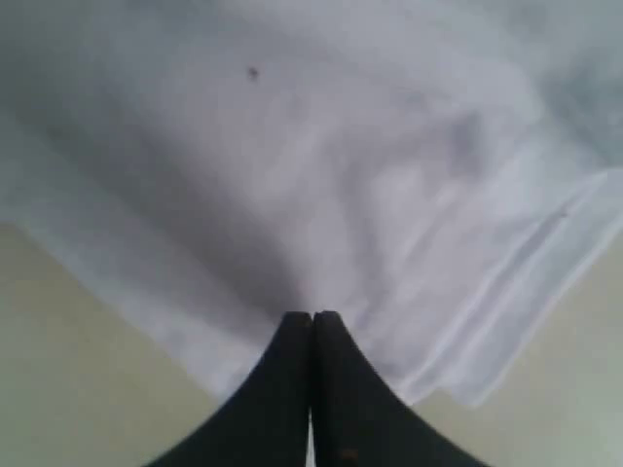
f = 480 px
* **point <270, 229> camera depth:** 14.6cm
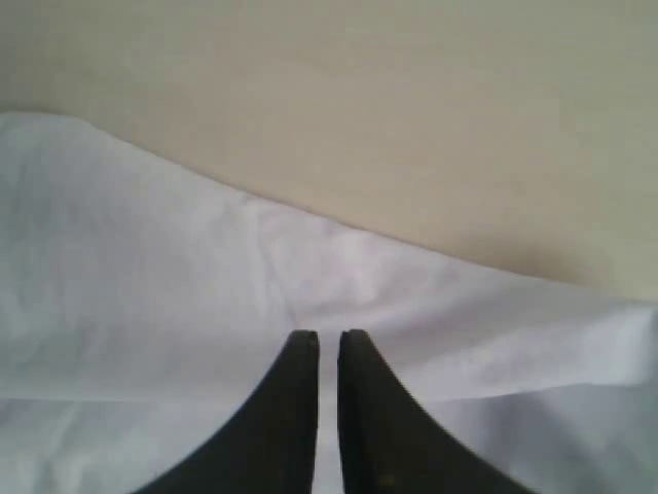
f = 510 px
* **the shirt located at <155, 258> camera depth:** 24.7cm
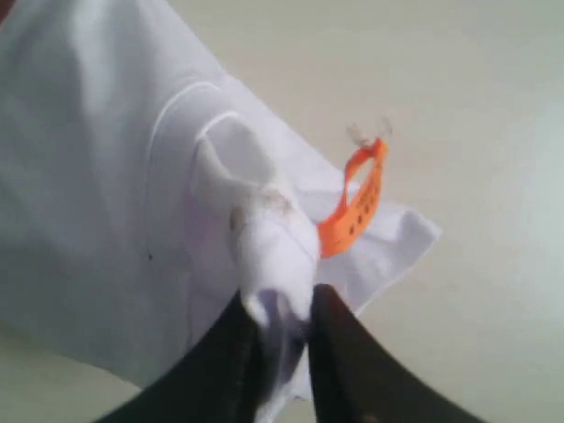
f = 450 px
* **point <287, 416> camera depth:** 33.1cm
